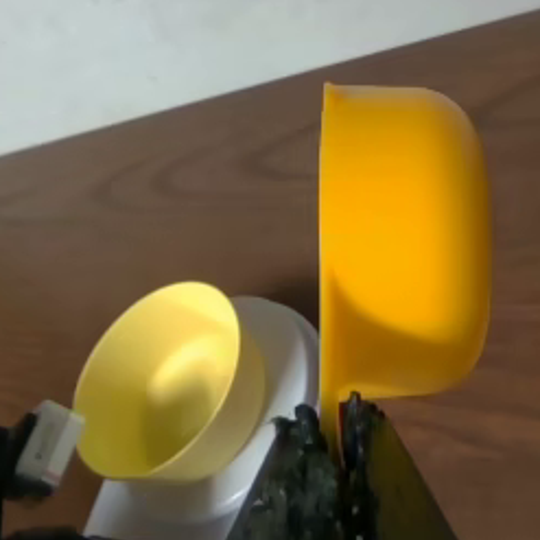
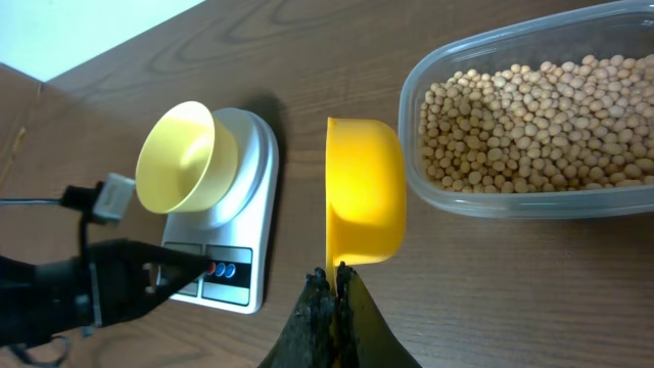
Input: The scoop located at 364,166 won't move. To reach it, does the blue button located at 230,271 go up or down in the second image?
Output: up
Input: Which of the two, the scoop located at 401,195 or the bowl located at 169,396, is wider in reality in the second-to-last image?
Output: the bowl
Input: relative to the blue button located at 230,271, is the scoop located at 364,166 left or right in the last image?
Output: right
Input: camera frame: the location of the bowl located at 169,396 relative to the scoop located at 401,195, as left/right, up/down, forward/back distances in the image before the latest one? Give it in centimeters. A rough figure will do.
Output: 10 centimeters left, 11 centimeters down, 34 centimeters forward
